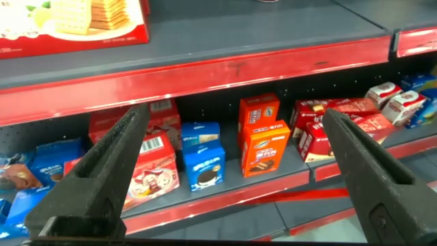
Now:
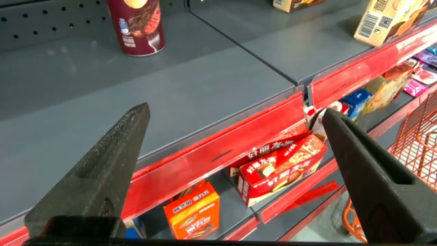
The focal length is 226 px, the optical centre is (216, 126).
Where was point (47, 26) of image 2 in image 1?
out of view
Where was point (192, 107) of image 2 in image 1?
[305, 30]
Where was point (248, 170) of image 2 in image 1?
[314, 126]
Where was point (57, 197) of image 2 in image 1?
on the gripper
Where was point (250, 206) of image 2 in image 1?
[306, 162]
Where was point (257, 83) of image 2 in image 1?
[355, 26]
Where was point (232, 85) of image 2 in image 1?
[335, 24]
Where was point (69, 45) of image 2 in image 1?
out of view
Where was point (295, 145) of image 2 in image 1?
[361, 118]
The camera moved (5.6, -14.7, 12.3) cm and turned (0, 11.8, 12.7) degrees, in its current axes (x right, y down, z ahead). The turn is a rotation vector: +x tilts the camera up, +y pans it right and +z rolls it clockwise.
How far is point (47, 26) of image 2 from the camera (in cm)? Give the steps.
In image 1: out of view, so can't triangulate
Estimated depth ≈ 32.7 cm
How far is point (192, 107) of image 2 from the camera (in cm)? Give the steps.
In image 1: (305, 30)
Lens distortion: small
Corrected for the turn = (305, 30) rotated by (0, -11.8, -12.7) degrees = (233, 23)
Shift in y = 23 - 107 = -84 px
Pixels from centre = 23 - 126 = -103 px
Depth = (focal length · move down - pixels from centre · move ahead) / shift = (226 · (-14.7) - (-103) · 12.3) / (-84) = (-3322.2 - (-1266.9)) / (-84) = -2055.3 / (-84) = 24.5 cm
